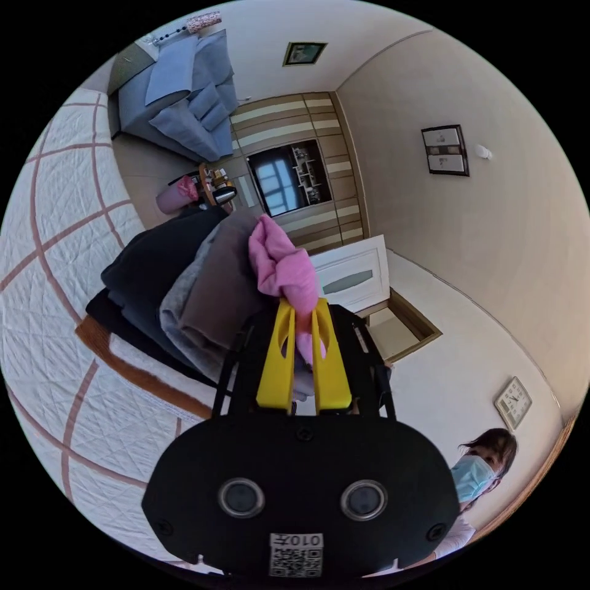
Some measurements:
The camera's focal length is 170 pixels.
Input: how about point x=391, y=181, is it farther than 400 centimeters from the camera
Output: no
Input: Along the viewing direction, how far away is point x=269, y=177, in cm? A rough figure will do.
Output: Point x=269, y=177 sits about 276 centimeters away.
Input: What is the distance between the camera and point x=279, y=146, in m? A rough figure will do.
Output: Around 2.38 meters.
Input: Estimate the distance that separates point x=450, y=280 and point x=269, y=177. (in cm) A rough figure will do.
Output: Looks like 343 centimeters.
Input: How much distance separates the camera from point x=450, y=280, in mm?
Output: It's 1718 millimeters away.
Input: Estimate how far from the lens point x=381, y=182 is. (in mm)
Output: 2322 millimeters or so.
